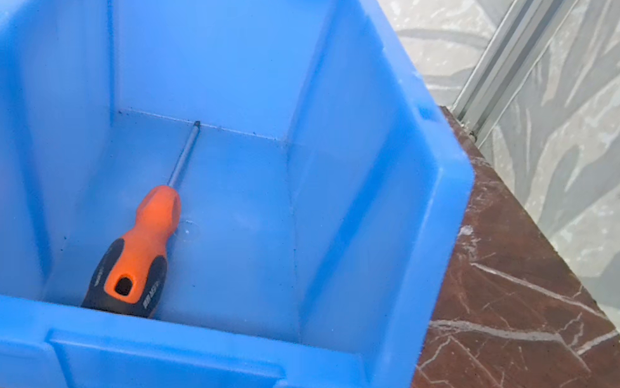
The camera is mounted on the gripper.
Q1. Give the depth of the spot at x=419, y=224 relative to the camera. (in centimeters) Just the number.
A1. 13.4

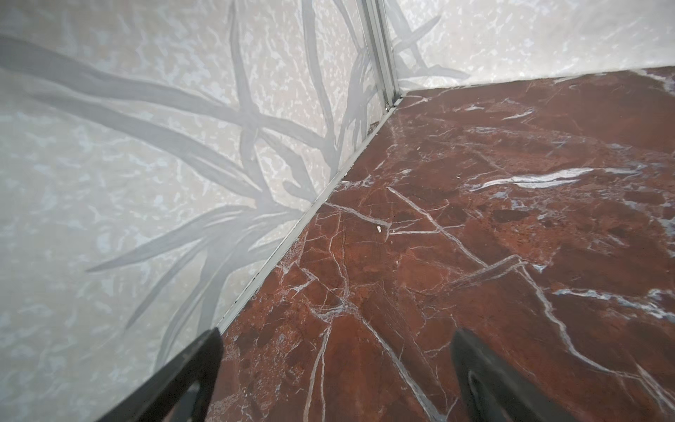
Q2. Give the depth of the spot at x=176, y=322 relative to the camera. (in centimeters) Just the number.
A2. 29.1

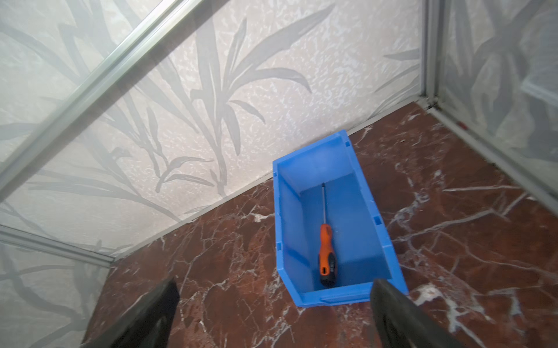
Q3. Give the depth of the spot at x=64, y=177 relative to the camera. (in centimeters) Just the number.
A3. 51.3

